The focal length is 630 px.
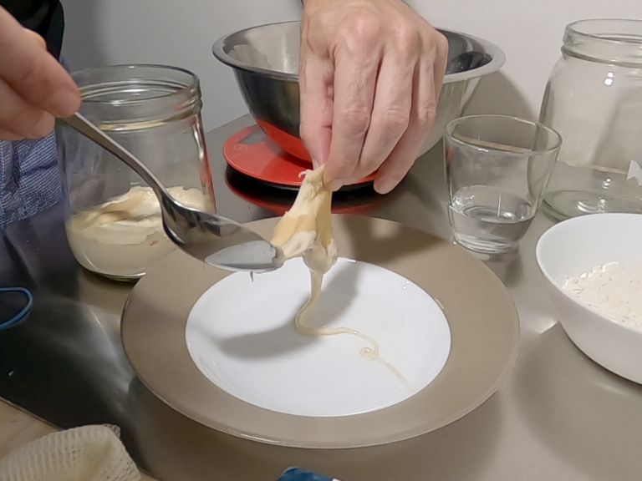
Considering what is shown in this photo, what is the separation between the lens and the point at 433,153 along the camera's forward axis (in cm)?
87

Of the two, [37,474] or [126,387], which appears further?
[126,387]

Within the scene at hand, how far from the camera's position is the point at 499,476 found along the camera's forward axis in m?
0.39

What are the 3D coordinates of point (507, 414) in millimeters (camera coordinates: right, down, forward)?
(131, 122, 443)

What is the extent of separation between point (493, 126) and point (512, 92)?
0.65 feet

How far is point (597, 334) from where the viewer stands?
0.44 m

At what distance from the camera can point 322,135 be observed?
1.76ft

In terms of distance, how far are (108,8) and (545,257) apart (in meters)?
0.97

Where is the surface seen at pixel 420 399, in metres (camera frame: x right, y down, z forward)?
(0.06, 0.10, 0.40)

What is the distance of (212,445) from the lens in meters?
0.41

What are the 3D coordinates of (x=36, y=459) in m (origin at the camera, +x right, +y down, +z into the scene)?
(-0.16, 0.13, 0.36)

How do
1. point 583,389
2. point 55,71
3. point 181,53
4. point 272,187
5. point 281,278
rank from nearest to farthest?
point 55,71 → point 583,389 → point 281,278 → point 272,187 → point 181,53

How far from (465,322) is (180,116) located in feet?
0.98

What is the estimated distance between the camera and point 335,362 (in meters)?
0.47

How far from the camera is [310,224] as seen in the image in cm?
52

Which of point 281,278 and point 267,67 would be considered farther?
point 267,67

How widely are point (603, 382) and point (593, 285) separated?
0.27 feet

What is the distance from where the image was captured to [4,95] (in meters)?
0.32

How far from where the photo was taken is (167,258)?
0.54 m

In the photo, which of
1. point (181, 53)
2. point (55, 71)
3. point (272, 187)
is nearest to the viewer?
point (55, 71)

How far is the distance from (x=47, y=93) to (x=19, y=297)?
30 centimetres

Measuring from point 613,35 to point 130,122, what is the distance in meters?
0.55

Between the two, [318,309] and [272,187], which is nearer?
[318,309]
